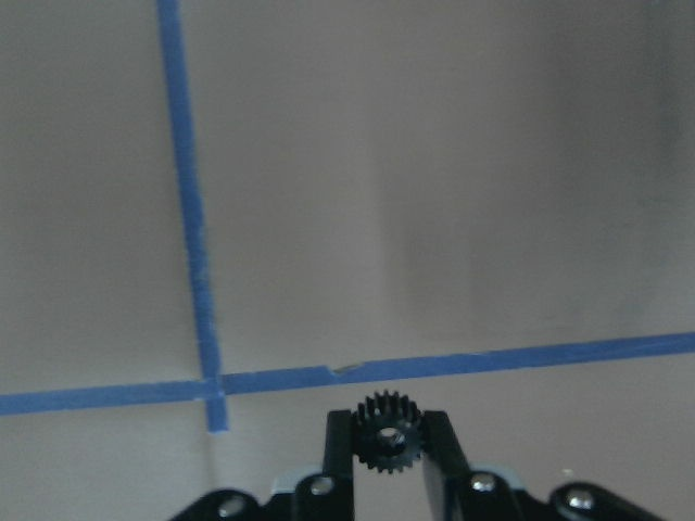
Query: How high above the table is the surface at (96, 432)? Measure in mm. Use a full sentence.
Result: Measured up from the table, the surface at (96, 432) is at 0 millimeters.
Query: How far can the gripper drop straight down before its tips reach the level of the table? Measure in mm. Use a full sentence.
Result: To bring its tips level with the table, the hand must descend 62 millimeters.
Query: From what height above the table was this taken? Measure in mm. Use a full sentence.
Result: The lens's height over the table is 216 millimeters.
